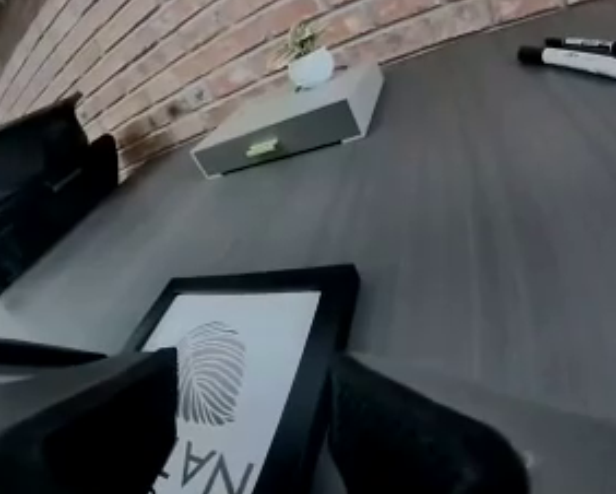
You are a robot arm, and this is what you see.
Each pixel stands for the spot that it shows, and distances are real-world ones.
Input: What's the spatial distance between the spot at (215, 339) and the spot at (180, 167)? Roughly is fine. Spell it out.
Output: forty-eight centimetres
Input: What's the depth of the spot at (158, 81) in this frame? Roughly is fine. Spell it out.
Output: sixty-five centimetres
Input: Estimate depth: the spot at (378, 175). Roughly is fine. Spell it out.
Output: twenty-seven centimetres
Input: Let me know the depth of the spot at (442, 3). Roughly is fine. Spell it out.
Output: forty-two centimetres
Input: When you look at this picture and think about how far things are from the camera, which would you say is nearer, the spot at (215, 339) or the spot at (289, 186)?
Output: the spot at (215, 339)
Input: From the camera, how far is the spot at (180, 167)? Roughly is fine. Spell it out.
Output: fifty-eight centimetres
